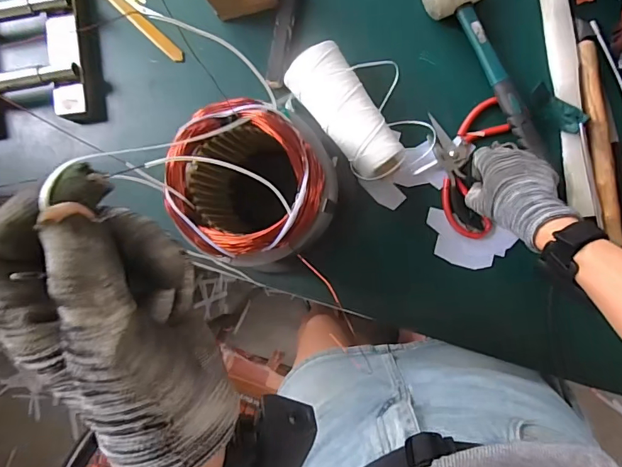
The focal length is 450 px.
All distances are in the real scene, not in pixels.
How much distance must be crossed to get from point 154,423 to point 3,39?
2.178 feet

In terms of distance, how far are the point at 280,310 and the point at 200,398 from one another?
41.85 inches

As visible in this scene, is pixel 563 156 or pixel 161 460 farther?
pixel 563 156

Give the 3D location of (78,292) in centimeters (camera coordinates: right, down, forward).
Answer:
(-7.8, 2.0, 16.3)

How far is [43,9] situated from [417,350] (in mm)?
657

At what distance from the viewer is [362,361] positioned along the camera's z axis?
1.988 ft

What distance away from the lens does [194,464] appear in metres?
0.192

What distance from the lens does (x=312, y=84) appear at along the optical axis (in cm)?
51.7

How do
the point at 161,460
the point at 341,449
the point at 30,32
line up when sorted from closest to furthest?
the point at 161,460
the point at 341,449
the point at 30,32

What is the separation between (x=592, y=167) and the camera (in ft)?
1.644

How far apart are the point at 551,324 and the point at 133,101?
1.968 ft

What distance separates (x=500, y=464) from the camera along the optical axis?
0.295m

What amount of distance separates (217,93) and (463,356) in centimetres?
47.4

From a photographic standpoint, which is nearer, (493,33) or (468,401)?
(468,401)

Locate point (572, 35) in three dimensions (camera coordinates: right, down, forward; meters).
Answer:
(0.311, -0.234, 0.500)

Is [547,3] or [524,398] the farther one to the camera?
[547,3]

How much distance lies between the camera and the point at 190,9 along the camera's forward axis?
0.585 meters

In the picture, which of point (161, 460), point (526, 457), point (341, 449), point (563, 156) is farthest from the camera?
point (563, 156)

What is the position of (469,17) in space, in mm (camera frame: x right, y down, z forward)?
(190, -257, 511)

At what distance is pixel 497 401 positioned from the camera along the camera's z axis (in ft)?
1.396

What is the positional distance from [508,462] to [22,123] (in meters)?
0.675

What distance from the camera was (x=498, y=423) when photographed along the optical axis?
0.378 m

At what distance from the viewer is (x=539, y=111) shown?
51.1 cm
